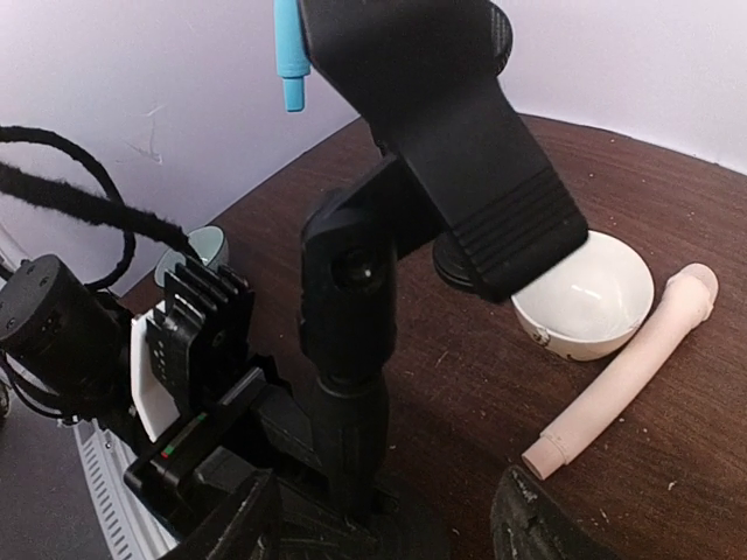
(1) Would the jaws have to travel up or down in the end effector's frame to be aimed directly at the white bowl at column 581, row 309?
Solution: down
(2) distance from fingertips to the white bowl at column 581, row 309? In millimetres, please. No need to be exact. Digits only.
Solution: 284
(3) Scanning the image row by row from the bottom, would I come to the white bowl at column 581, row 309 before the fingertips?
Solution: no
